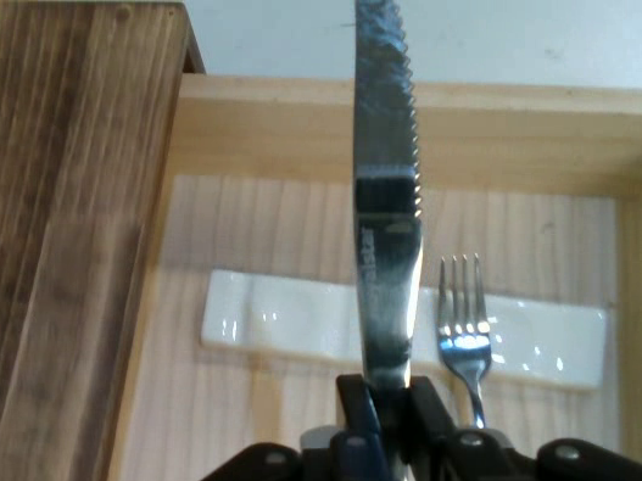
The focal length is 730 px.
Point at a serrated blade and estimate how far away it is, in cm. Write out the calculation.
Position in the image: (389, 228)
Edge pixels: (355, 195), (417, 193)
Span in pixels = sqrt((417 - 355)^2 + (195 - 193)^2) = 62 px
Physical span: about 1.3 cm
Depth = focal length * physical span / span in pixels = 730 * 1.3 / 62 = 15.3 cm
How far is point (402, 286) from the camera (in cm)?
16.2
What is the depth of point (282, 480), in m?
0.13
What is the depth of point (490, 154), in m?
0.42
